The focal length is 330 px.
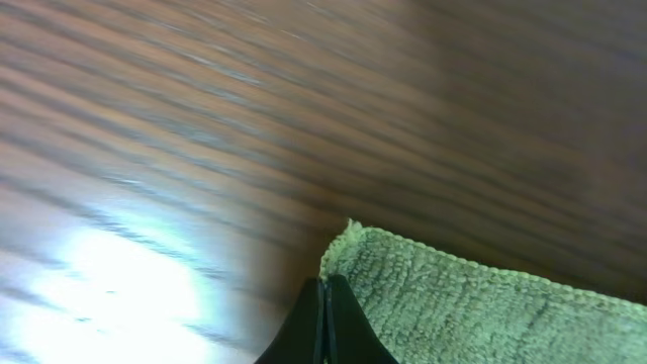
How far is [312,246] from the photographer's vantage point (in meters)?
0.101

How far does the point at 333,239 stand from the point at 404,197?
26mm

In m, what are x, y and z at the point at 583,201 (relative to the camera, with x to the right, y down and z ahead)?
(0.088, 0.007, 0.108)

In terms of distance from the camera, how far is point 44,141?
9.2cm

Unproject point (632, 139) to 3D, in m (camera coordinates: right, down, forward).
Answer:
(0.104, -0.014, 0.108)

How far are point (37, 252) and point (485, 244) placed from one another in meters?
0.136

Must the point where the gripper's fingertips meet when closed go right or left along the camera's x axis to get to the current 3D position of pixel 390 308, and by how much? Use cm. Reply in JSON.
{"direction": "right", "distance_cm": 2.2}

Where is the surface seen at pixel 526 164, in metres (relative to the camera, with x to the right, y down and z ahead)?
(0.067, -0.005, 0.106)

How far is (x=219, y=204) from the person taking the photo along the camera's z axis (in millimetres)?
98

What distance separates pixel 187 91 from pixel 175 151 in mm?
18

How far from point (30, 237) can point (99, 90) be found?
0.047 metres

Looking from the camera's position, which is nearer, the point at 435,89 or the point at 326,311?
the point at 326,311

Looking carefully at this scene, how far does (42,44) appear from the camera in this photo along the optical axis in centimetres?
9.0

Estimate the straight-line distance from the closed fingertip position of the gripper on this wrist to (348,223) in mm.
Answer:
24

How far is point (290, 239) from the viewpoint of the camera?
0.100 meters

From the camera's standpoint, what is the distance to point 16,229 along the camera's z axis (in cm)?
9.3

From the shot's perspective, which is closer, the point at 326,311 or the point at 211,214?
the point at 326,311

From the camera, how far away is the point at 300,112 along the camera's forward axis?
98mm

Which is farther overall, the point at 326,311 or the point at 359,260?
the point at 359,260

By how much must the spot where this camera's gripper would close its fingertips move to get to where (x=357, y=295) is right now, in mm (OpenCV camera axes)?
(12, 1, 6)

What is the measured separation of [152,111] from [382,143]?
0.069 m

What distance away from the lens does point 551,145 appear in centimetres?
10.6

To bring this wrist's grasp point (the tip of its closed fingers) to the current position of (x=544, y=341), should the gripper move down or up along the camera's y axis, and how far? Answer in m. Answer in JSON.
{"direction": "down", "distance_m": 0.017}

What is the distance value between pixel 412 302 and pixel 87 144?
108 mm

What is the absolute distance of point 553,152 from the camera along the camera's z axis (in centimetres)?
10.6
